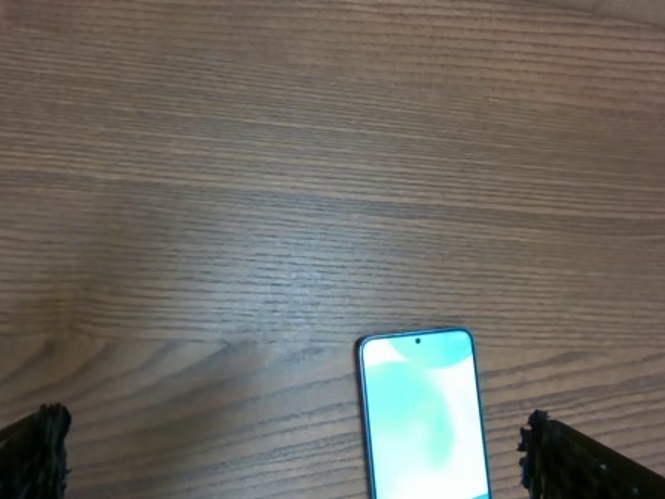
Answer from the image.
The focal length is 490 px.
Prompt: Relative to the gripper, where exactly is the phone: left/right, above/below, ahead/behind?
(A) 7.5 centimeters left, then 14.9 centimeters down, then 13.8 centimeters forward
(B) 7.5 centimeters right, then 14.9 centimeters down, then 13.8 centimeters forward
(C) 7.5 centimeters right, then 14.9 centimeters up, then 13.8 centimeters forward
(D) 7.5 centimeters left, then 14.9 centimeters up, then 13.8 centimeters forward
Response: (B) 7.5 centimeters right, then 14.9 centimeters down, then 13.8 centimeters forward

